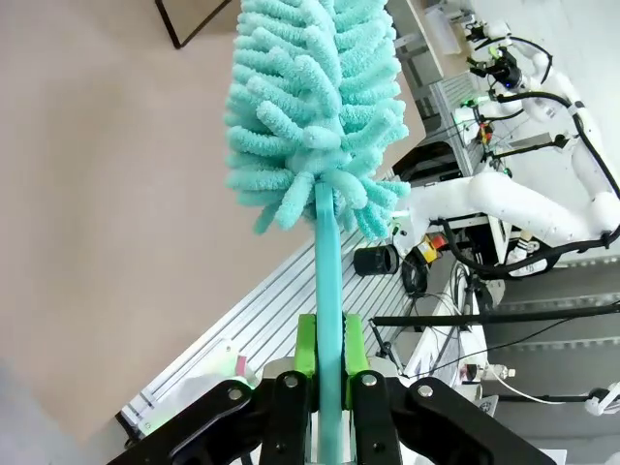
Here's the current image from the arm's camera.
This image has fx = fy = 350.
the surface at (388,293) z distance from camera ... 42.1 in
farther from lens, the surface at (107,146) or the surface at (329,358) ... The surface at (107,146)
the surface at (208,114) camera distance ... 19.5 in
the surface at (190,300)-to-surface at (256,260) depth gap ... 3.6 in
